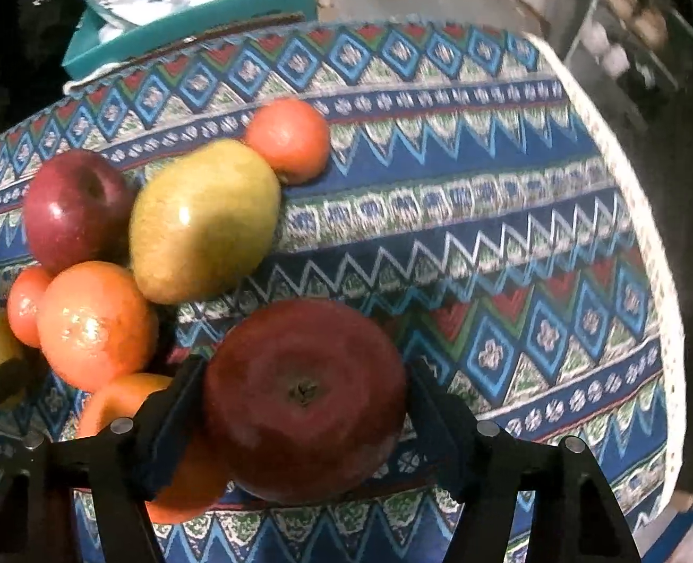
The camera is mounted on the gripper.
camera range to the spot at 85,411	93 millimeters
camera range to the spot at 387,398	89 millimeters
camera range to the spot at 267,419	79 millimeters
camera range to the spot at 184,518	88 millimeters
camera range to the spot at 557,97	183 millimeters
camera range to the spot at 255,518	120 millimeters
